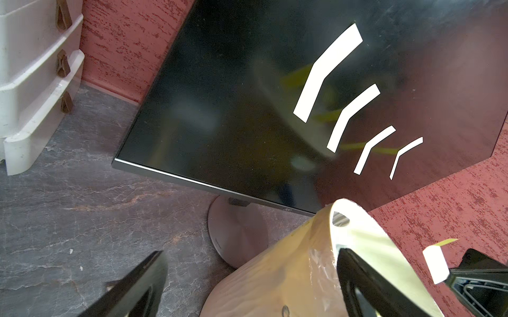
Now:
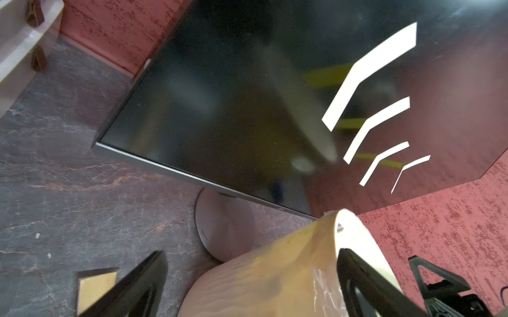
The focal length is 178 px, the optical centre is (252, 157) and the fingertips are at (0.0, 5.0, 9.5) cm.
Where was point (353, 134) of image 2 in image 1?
[334, 125]
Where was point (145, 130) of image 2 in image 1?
[155, 145]
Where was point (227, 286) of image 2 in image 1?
[239, 285]
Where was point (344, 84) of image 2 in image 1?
[310, 81]
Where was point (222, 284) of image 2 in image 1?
[235, 285]
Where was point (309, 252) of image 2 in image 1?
[308, 238]
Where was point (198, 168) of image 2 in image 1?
[203, 174]
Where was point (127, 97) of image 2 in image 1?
[135, 117]
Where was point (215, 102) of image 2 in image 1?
[216, 116]
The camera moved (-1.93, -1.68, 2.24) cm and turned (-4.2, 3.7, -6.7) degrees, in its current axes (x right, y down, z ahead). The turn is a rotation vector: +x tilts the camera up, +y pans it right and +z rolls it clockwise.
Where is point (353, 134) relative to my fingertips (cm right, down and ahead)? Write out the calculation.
Match in image 1: (334, 125)
Lens distortion: small
Corrected for the turn = (334, 125) rotated by (4.2, -3.7, 6.7) degrees = (325, 122)
Shift in x = 325 − 353 = -28 px
Pixels from centre = 325 − 252 = 73 px
Depth = (focal length × move right − pixels from centre × move ahead) / shift = (178 × (-1.93) − 73 × 2.24) / (-28) = (-343.54 − 163.52) / (-28) = -507.06 / (-28) = 18.1 cm
Right of the camera = (x − centre x) × depth / focal length = (353 − 252) × 18.1 / 178 = 10.3 cm
Down from the camera = (y − centre y) × depth / focal length = (134 − 157) × 18.1 / 178 = -2.3 cm
From the fingertips = (right, down, depth) − fingertips = (10.3, -2.3, 18.1) − (0.0, 5.0, 9.5) = (10.3, -7.3, 8.6) cm
Between the fingers? no
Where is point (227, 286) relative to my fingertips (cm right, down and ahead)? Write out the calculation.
Match in image 1: (239, 285)
Lens distortion: small
Corrected for the turn = (239, 285) rotated by (4.2, -3.7, 6.7) degrees = (215, 264)
Shift in y = 264 − 286 = -22 px
Pixels from centre = 264 − 157 = 107 px
Depth = (focal length × move down − pixels from centre × move ahead) / shift = (178 × (-1.68) − 107 × 2.24) / (-22) = (-299.04 − 239.68) / (-22) = -538.72 / (-22) = 24.5 cm
Right of the camera ≈ -3.4 cm
Down from the camera ≈ 16.7 cm
From the fingertips = (right, down, depth) − fingertips = (-3.4, 16.7, 24.5) − (0.0, 5.0, 9.5) = (-3.4, 11.7, 15.0) cm
Between the fingers? no
